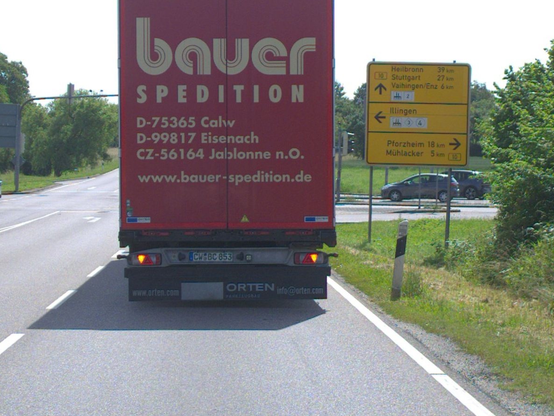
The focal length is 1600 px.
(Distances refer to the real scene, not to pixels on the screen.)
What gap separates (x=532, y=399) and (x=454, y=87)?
2808 cm

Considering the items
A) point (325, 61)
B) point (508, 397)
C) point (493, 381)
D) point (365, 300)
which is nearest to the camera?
point (508, 397)

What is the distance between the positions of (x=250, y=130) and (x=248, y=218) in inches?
40.3

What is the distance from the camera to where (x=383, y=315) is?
59.4ft

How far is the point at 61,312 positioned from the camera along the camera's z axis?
59.7 ft

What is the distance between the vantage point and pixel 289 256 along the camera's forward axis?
18706 millimetres

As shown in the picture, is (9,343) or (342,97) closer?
(9,343)

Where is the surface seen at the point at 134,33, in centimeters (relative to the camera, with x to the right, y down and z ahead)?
(-164, -198, 1840)

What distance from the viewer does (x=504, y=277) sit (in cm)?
2905

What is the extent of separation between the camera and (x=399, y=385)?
12.0 metres

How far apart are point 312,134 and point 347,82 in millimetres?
719

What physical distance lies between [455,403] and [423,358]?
2.60 meters

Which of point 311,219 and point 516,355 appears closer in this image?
point 516,355

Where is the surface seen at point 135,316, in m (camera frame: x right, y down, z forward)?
(-1.58, 1.20, 17.91)

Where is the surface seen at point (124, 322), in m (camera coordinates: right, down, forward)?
(-1.63, 1.21, 17.12)

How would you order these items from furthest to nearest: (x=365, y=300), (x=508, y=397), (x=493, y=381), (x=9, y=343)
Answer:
1. (x=365, y=300)
2. (x=9, y=343)
3. (x=493, y=381)
4. (x=508, y=397)

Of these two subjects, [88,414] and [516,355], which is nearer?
[88,414]

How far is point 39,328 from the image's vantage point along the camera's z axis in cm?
1624

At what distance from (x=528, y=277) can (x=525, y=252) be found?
3.02 m

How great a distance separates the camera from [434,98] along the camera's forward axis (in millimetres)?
39026

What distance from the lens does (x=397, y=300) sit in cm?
2014

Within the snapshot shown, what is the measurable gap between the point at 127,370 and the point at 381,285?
1039 centimetres

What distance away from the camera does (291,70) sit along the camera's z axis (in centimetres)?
1850
